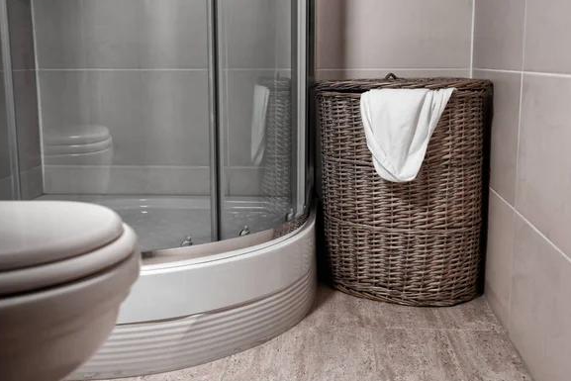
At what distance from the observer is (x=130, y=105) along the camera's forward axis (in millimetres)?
1594

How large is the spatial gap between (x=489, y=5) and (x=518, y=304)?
0.82m

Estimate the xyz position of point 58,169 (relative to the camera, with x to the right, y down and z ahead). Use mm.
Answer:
(-549, -50, 1602)

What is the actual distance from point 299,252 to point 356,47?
0.74 m

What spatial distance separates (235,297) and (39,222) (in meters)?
0.78

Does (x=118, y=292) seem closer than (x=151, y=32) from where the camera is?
Yes

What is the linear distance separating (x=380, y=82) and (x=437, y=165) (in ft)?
0.84

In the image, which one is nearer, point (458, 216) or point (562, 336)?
point (562, 336)

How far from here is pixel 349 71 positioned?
2046mm

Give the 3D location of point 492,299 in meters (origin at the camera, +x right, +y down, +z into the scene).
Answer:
(0.54, 0.28, 1.73)

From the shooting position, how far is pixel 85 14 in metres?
1.57

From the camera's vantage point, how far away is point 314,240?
1766 mm

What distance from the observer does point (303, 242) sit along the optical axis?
1655 millimetres

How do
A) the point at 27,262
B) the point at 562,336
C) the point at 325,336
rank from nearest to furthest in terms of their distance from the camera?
the point at 27,262 < the point at 562,336 < the point at 325,336

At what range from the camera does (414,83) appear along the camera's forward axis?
5.42 feet

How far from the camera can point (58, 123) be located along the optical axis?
62.6 inches

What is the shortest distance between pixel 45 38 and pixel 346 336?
1.01 m

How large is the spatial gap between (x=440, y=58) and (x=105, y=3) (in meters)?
1.01

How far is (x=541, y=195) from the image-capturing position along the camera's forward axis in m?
1.31

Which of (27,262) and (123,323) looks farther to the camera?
(123,323)

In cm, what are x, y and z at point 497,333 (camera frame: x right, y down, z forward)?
(50, 34, 157)

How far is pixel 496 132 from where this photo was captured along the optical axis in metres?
1.70

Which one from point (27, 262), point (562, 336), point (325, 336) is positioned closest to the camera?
point (27, 262)
